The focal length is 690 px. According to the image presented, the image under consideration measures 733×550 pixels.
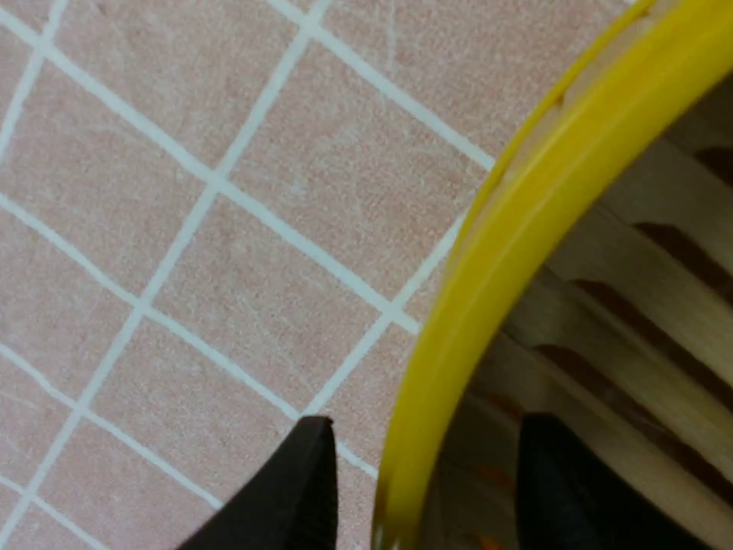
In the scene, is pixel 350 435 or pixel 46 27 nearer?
pixel 46 27

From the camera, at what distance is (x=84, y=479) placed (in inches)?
7.36

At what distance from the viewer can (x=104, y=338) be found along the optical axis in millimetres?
165

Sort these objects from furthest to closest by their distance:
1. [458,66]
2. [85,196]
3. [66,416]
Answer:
[66,416] → [85,196] → [458,66]

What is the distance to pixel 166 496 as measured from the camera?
18.5 cm

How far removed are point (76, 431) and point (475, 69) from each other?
13.3 cm

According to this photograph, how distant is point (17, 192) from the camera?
0.501 feet

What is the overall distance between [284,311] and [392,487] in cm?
7.3

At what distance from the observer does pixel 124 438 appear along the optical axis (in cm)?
17.8

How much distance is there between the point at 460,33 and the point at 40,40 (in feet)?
0.270

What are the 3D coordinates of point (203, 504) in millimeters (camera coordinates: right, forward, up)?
(-43, 184, -61)

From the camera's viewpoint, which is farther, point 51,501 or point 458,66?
point 51,501

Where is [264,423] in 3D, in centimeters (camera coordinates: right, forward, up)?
(-2.5, 16.9, -3.6)

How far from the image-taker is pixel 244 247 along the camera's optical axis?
0.490ft

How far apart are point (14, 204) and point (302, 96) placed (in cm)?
7.0

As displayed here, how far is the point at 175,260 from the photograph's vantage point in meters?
0.153

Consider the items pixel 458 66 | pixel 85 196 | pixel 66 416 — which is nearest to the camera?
pixel 458 66

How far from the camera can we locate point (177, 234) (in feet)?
0.494

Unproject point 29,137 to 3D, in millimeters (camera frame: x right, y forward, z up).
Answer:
(-70, 147, 29)

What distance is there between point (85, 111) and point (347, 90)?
55mm

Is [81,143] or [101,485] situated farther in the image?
[101,485]

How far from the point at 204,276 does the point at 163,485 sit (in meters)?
0.065

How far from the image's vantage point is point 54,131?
5.73 inches
